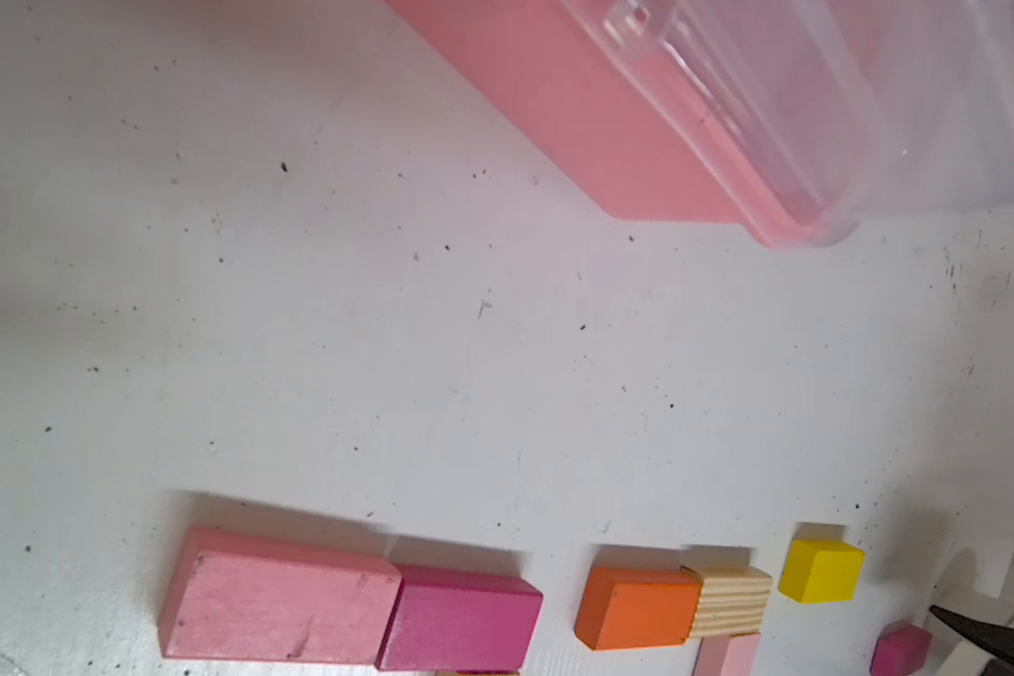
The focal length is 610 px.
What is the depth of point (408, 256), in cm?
18.3
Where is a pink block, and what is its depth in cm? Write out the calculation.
Position in the image: (261, 597)
Endpoints: (170, 589), (386, 626)
Size in pixels = sqrt((386 - 170)**2 + (626 - 589)**2) = 219 px
Physical size ~ 6.1 cm
Distance from the camera = focal length * physical size / size in pixels = 610 * 6.1 / 219 = 17.0 cm
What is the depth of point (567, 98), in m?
0.158
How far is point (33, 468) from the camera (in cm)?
14.2
